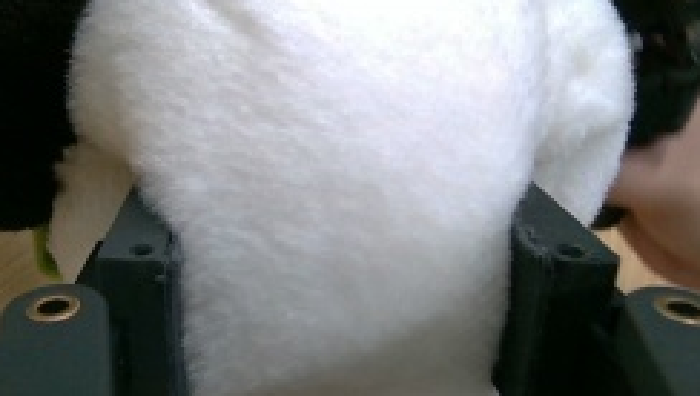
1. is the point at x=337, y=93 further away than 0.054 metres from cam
Yep
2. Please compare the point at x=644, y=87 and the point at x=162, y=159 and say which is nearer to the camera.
point at x=162, y=159
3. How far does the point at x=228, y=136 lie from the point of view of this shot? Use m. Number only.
0.077
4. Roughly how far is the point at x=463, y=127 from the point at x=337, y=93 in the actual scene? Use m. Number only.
0.017
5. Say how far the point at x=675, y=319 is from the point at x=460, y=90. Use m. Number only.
0.035
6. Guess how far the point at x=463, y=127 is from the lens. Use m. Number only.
0.081
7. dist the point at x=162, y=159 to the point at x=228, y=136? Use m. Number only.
0.009
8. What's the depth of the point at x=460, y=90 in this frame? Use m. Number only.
0.081
